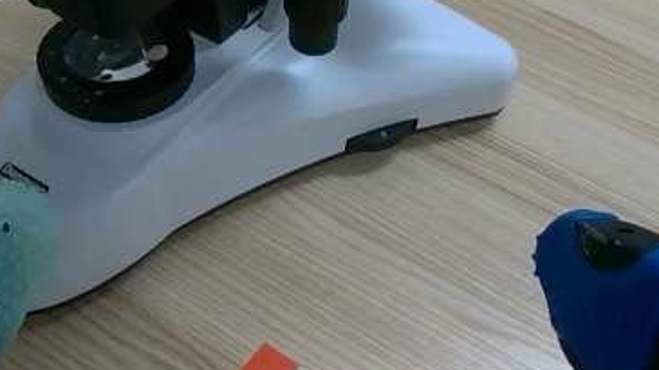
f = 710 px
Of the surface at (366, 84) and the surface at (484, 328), the surface at (366, 84) is higher.
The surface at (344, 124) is 4 cm above the tabletop.
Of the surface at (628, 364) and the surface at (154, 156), the surface at (154, 156) is lower.
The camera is 30 cm above the tabletop.
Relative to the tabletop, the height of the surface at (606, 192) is 0 cm.
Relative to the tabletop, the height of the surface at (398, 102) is 4 cm.
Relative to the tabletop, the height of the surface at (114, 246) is 4 cm.
